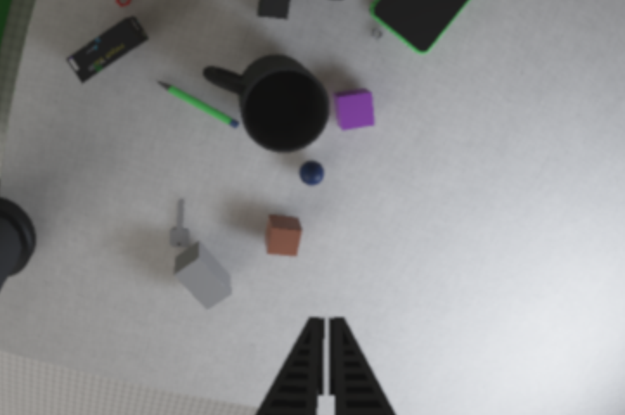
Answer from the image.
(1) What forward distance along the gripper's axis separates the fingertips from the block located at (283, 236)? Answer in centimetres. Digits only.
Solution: 32.3
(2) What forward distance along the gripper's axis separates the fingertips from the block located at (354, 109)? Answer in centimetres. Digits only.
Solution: 34.1
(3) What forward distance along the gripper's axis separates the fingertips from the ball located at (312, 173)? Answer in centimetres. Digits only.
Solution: 33.3
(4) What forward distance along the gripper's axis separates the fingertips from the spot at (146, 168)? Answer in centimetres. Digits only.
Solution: 32.5
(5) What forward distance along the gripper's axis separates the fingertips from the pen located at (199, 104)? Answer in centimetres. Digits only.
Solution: 32.6
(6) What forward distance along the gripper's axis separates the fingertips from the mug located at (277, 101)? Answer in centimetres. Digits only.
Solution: 34.5
